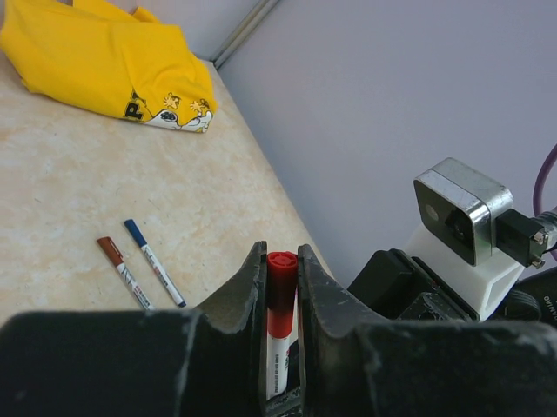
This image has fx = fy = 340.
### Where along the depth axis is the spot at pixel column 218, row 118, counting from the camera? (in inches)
30.4 in

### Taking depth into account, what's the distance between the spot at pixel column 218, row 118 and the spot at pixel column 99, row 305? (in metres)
0.502 m

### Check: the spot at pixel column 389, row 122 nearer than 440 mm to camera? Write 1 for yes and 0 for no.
0

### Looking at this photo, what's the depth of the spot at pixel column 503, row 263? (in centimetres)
16.2 cm

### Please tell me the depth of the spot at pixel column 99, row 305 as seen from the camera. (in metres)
0.388 m

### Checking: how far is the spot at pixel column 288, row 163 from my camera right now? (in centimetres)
86.6 cm

